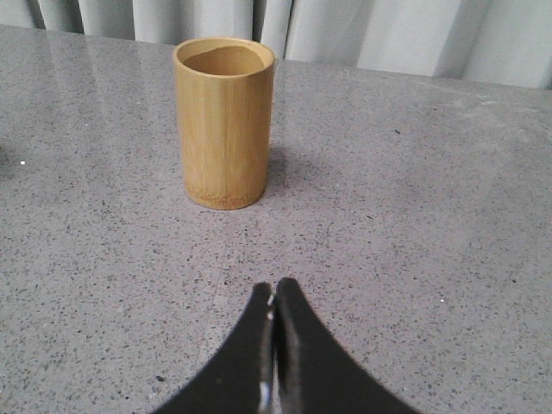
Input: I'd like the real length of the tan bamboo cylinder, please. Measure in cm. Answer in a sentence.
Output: The physical length of the tan bamboo cylinder comes to roughly 15.1 cm.
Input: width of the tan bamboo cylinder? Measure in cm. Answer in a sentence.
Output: To grasp the tan bamboo cylinder, the gripper must open about 7.6 cm.
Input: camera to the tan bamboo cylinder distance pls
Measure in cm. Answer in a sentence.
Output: The z-distance from the camera to the tan bamboo cylinder is 32.9 cm.
